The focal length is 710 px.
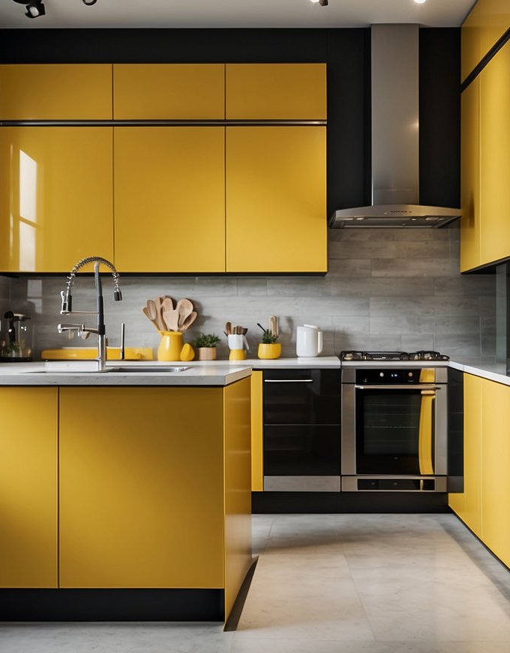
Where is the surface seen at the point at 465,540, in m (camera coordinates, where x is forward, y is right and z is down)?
(3.65, 1.09, 1.10)

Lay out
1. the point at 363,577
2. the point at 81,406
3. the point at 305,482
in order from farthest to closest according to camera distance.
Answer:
1. the point at 305,482
2. the point at 363,577
3. the point at 81,406

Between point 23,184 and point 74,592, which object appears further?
point 23,184

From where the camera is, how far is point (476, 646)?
240cm

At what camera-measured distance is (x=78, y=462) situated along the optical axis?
2529 millimetres

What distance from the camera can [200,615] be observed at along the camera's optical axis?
8.49 feet

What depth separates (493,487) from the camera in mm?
3262

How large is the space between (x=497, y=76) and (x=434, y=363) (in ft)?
5.09

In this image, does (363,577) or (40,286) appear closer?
(363,577)

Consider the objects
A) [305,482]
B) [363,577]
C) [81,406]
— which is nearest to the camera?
[81,406]

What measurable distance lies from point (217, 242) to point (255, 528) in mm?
1658

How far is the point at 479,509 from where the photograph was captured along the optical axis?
3.49 m

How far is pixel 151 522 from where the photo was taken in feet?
8.20

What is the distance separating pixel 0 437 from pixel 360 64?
10.4ft

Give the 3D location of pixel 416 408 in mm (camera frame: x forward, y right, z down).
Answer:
(4038, 922, 469)

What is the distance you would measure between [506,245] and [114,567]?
2.19m

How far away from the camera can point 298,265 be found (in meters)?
4.21

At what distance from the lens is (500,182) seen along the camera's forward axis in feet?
11.1

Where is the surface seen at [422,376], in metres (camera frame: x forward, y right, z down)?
(4.04, 0.96, 0.29)

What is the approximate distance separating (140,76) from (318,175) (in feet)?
3.96

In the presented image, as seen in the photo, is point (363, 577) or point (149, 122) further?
point (149, 122)

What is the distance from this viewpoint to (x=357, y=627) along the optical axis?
8.37 feet

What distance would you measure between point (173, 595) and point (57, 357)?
2247 millimetres
